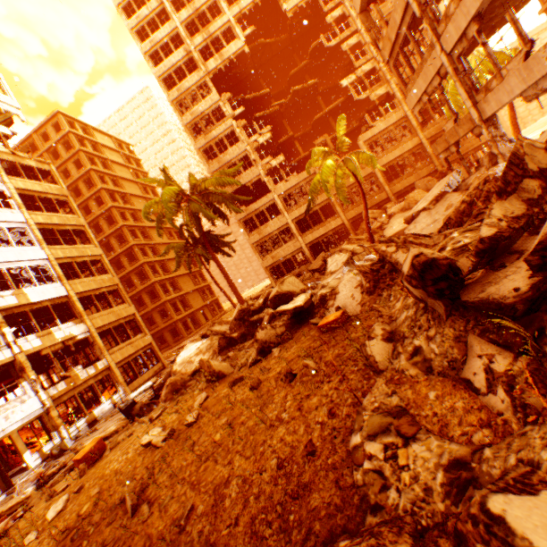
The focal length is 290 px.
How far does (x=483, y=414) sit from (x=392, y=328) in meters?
1.71

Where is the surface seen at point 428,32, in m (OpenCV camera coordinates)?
(6.37, -9.89, 11.49)

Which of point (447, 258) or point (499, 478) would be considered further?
point (447, 258)

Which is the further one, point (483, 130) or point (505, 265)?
point (483, 130)

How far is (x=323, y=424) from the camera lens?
3.73 meters

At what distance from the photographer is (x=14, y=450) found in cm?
1933

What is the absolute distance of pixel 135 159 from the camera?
5334cm

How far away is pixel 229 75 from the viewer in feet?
107

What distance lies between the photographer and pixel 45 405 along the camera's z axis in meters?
16.3

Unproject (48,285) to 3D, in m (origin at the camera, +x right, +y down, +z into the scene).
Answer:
(-15.57, 0.82, 20.05)

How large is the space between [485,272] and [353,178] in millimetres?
18946

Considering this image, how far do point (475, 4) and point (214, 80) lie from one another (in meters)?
30.0

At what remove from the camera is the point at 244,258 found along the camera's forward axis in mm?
78804

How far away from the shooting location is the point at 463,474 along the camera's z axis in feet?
7.78

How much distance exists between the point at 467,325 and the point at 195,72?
37.0 meters

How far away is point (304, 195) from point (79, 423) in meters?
34.2

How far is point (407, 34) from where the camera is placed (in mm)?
13150

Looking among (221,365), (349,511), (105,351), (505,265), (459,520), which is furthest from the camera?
(105,351)

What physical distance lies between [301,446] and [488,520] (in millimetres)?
2465

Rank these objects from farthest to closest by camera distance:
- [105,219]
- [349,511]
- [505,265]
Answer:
[105,219] → [505,265] → [349,511]

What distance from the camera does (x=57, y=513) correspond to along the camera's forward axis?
19.9 ft

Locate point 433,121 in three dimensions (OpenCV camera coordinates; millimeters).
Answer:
(15414, -14646, 27016)
